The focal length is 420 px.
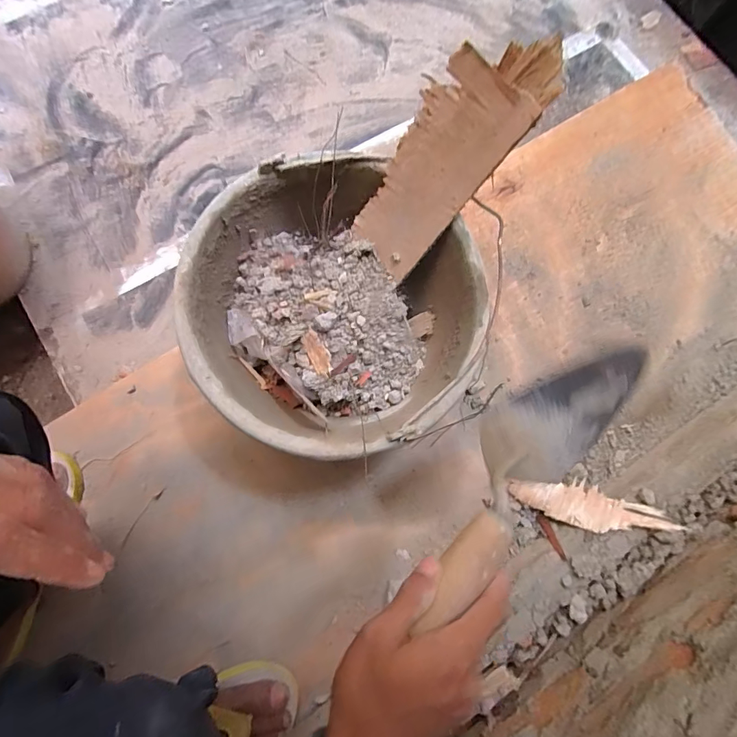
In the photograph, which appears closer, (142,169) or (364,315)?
(364,315)

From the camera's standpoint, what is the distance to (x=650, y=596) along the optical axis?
441 millimetres

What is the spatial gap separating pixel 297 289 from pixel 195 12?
0.62 meters

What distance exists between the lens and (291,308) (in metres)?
0.40

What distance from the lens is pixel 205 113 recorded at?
632mm

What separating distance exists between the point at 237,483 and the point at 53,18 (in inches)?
30.76

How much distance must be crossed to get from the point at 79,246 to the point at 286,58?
1.415ft

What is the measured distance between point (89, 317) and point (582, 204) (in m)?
0.68

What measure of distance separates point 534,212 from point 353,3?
0.49 metres

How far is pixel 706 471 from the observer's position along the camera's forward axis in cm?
48.6

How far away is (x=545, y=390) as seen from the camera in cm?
28.6

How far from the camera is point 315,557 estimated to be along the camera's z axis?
486 millimetres

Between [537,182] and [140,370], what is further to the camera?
[537,182]

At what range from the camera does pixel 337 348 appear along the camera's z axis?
386 millimetres

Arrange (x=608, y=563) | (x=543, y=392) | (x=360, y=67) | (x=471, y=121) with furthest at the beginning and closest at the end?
1. (x=360, y=67)
2. (x=608, y=563)
3. (x=471, y=121)
4. (x=543, y=392)

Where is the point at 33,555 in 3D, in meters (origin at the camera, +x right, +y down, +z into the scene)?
(-0.119, 0.066, 0.148)

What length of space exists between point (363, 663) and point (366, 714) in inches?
0.90

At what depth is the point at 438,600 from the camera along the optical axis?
26.1 centimetres

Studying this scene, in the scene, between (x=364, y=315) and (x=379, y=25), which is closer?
(x=364, y=315)

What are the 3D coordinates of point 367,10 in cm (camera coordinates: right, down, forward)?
(-0.2, -59.5, 69.4)

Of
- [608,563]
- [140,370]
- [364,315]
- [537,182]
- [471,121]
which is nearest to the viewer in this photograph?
[471,121]

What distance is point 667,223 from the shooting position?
582 mm

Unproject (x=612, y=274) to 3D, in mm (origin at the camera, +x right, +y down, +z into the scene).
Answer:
(331, -128, 566)
